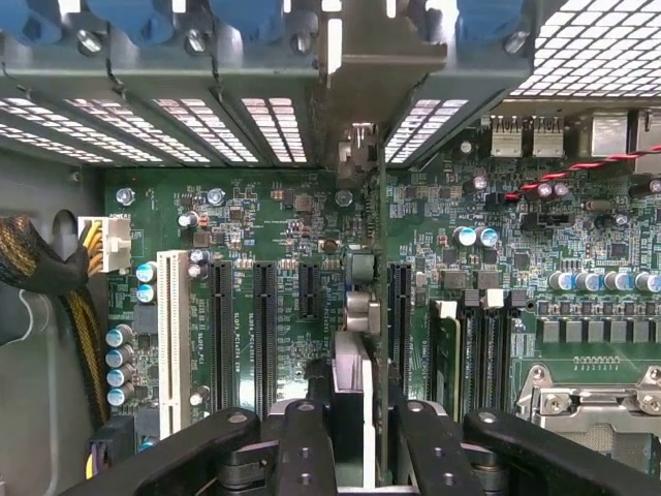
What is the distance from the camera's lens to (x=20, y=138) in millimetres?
129

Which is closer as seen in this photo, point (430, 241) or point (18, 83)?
point (18, 83)

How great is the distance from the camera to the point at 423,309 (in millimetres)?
190

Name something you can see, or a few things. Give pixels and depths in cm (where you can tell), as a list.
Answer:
- green motherboard (279,222): 18.8 cm
- CPU socket (594,398): 18.8 cm
- gpu (378,310)

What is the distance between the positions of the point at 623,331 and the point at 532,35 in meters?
0.165

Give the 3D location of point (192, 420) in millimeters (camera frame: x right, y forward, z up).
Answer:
(-64, 190, -78)

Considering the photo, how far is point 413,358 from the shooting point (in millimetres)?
190

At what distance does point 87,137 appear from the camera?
130mm

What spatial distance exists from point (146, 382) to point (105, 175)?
0.099m

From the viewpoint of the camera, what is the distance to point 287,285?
0.620 feet

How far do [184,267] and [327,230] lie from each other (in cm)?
6.6

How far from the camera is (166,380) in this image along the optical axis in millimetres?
177

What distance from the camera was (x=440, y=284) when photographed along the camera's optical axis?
0.189m

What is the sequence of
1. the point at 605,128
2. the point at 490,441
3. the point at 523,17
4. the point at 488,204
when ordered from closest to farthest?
the point at 523,17 → the point at 490,441 → the point at 605,128 → the point at 488,204

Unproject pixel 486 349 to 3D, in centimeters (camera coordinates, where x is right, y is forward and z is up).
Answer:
(7.3, 18.8, -4.5)

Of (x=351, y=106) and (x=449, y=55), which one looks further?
(x=351, y=106)

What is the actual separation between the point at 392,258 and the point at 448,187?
4.2cm

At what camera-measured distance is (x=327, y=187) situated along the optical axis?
187mm
